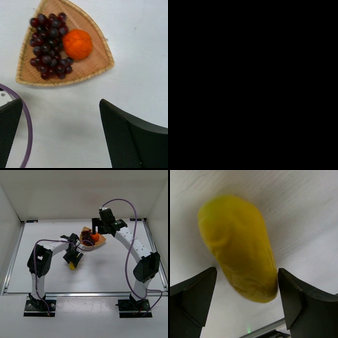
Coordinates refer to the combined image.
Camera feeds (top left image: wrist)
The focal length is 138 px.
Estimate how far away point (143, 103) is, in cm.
34.7
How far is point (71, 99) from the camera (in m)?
0.36
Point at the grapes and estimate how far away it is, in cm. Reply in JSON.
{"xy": [48, 45], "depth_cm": 28.0}
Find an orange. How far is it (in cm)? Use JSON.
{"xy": [77, 44], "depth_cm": 28.4}
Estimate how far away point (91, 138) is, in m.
0.37
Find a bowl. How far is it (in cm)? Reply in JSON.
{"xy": [98, 63], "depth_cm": 32.1}
